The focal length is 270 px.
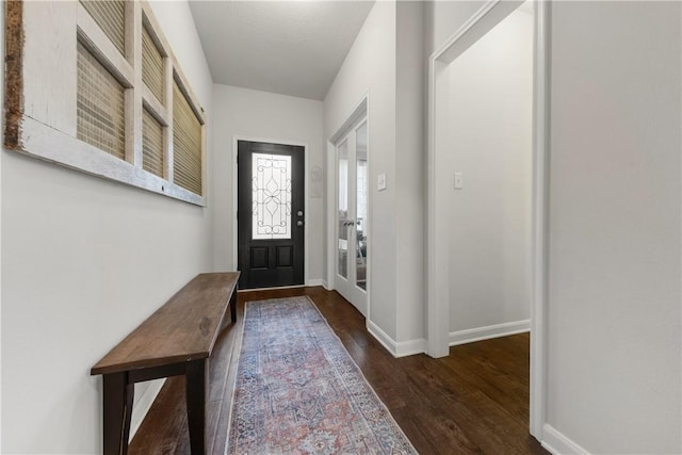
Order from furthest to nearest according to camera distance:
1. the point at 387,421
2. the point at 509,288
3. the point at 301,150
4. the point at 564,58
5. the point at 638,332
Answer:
the point at 301,150 → the point at 509,288 → the point at 387,421 → the point at 564,58 → the point at 638,332

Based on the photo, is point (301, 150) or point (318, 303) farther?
point (301, 150)

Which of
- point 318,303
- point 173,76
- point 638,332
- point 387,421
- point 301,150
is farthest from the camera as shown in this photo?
point 301,150

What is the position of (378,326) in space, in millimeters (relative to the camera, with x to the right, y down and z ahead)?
(295, 772, 2094)

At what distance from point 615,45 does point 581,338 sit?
3.29ft

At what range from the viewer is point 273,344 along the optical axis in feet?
6.54

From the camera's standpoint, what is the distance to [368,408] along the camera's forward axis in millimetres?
1312

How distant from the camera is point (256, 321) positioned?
8.05ft

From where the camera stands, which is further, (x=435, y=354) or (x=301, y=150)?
(x=301, y=150)

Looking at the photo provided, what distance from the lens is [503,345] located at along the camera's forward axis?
6.51ft

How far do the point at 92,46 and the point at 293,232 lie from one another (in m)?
2.91

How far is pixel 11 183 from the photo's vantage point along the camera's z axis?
61 centimetres

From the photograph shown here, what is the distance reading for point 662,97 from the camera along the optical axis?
0.78 meters

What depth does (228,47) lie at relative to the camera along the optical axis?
106 inches

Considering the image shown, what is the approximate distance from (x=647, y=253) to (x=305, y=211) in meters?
3.26

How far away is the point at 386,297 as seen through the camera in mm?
1994

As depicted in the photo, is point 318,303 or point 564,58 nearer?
point 564,58

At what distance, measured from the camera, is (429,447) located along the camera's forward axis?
1.09 meters

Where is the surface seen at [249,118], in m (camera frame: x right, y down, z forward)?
(-1.19, -1.42, 3.51)

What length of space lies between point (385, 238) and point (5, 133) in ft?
5.91

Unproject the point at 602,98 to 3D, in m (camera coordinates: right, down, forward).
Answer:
(0.89, -0.44, 0.91)

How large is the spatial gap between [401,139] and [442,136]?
27cm

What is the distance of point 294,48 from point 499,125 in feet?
6.74
